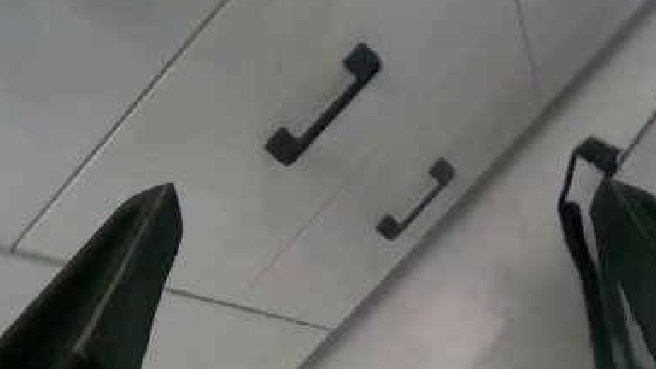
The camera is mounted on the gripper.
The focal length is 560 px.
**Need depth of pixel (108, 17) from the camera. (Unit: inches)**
approximately 10.7 inches

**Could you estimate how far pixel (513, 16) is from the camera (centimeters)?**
approximately 48.8 centimeters

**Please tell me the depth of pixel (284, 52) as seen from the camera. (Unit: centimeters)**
approximately 35.0 centimeters

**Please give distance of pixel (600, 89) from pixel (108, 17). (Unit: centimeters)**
approximately 69.2 centimeters

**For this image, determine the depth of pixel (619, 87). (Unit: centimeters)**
approximately 76.0 centimeters

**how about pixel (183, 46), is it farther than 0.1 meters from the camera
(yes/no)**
yes

